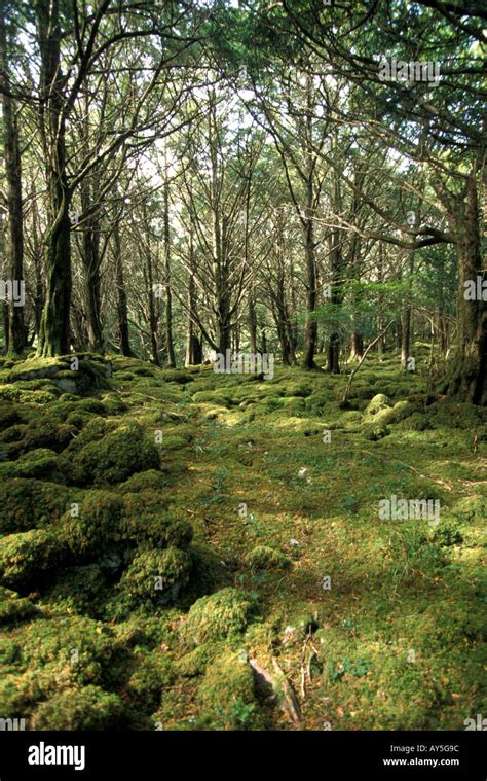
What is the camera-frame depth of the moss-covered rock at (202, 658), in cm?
248.0
